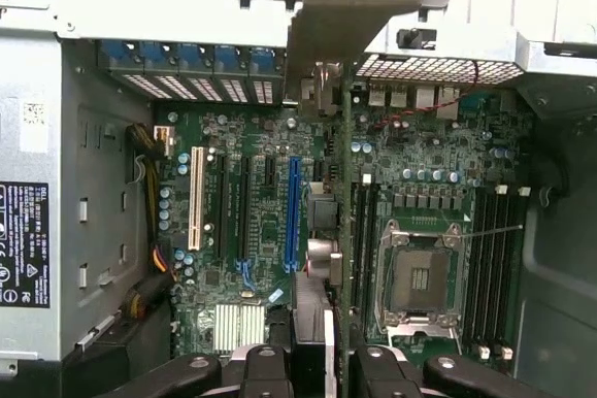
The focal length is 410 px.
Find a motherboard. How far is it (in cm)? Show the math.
Location: (261, 187)
Edges: (158, 218), (519, 228)
Span in pixels = √((519 - 158)² + (228 - 218)²) = 361 px
Physical span ≈ 28.3 cm
Distance from the camera = focal length × physical span / span in pixels = 410 × 28.3 / 361 = 32.1 cm
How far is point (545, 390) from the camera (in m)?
0.32
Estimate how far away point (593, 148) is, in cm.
28.7
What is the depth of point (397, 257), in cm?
35.7
